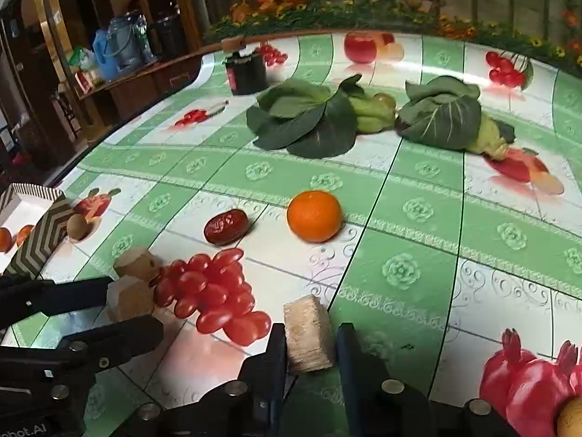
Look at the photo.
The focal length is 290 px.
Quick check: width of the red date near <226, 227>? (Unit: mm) 20 mm
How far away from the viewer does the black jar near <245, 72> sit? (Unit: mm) 326 mm
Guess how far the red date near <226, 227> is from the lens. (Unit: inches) 6.4 in
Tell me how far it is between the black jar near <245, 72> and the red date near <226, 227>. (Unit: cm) 29.1 cm
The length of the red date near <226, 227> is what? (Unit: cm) 2.9 cm
